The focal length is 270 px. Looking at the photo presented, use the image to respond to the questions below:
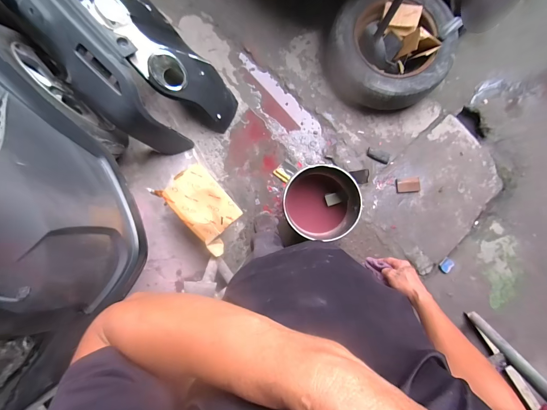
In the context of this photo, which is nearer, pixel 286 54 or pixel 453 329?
pixel 453 329

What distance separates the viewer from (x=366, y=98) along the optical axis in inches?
49.38

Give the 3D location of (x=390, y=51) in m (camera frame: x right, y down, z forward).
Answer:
(0.571, -0.746, 1.283)

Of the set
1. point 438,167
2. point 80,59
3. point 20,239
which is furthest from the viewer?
point 438,167

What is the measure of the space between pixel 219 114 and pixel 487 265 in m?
1.545

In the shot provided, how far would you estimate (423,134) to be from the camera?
53.62 inches

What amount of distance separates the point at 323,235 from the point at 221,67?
102.3cm

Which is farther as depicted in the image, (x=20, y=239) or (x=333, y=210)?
(x=333, y=210)

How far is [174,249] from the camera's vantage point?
1.410 metres

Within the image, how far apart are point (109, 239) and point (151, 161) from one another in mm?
681

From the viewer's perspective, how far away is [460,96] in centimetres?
140.5

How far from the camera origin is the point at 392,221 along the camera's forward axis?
1.359 m

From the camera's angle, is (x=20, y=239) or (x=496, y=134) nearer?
(x=20, y=239)

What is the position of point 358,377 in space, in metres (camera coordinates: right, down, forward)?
(0.051, 0.103, 0.163)

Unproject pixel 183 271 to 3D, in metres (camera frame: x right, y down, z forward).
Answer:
(-0.464, 0.344, 1.396)

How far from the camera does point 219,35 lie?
1.410 metres

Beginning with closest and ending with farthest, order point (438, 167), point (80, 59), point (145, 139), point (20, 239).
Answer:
point (20, 239) → point (80, 59) → point (145, 139) → point (438, 167)

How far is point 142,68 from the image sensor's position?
109.5 centimetres

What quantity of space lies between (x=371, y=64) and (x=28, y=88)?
131.2cm

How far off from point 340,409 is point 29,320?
1105mm

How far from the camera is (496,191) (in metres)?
1.340

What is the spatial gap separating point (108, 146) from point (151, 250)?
575 mm

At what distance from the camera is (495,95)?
139.1 centimetres
